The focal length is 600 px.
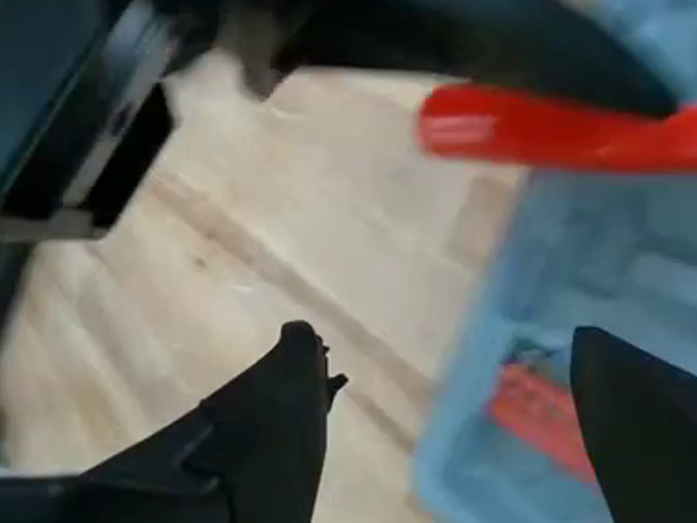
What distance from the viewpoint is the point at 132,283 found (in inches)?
14.90

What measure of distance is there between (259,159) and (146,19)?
0.220 metres

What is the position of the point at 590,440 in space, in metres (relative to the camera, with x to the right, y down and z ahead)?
(0.039, 0.029, 0.094)

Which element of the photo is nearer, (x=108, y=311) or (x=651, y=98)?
(x=651, y=98)

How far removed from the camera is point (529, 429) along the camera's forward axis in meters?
0.178

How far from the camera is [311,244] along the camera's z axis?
27.2 cm

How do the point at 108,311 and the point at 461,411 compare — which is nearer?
the point at 461,411

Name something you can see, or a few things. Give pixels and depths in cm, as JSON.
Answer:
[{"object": "screwdriver", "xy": [598, 130], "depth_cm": 13.3}]

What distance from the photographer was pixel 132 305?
1.230ft

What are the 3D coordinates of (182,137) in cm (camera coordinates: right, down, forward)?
(-9.6, -7.3, 36.3)

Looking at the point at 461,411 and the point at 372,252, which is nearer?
the point at 461,411

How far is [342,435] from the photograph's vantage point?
0.243 meters

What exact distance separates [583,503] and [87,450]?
0.319 meters

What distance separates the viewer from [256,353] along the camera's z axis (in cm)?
28.8

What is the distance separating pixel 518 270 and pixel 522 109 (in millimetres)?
59

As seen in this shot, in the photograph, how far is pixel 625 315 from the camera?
0.168 metres

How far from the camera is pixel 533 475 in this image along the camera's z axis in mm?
177
